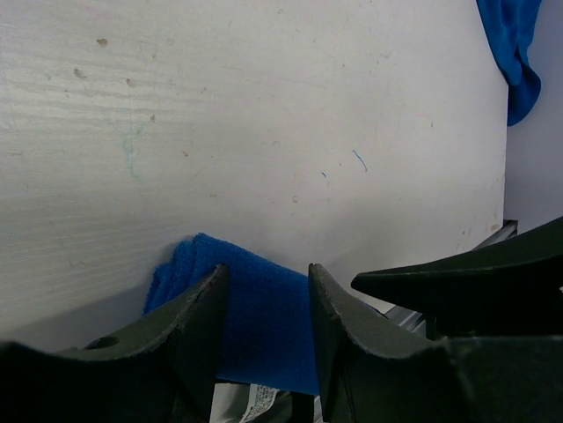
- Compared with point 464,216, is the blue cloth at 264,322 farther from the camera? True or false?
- false
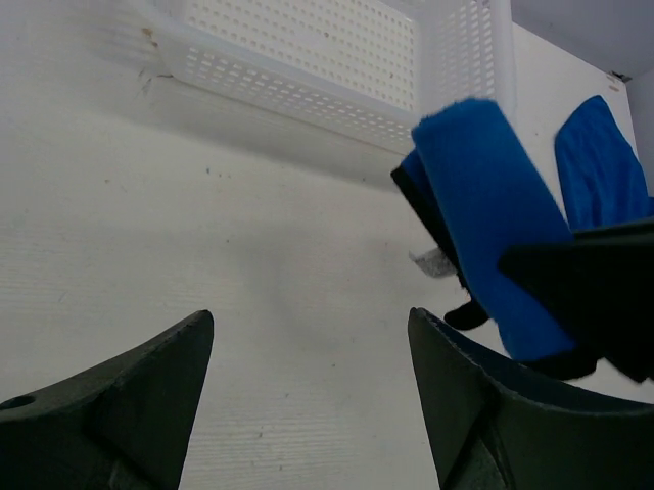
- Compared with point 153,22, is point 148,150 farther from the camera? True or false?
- true
